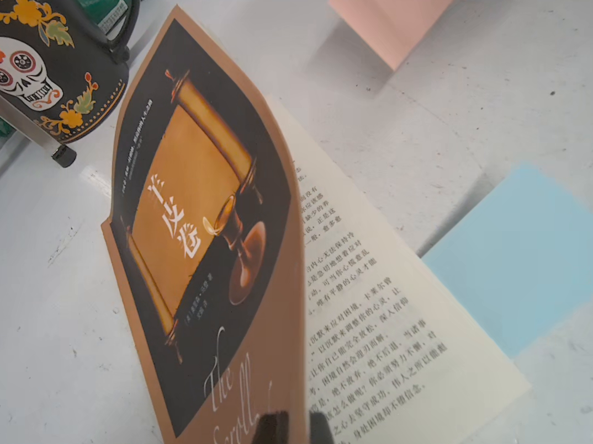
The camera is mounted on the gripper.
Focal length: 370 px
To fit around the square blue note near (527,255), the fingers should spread 6.8 centimetres.
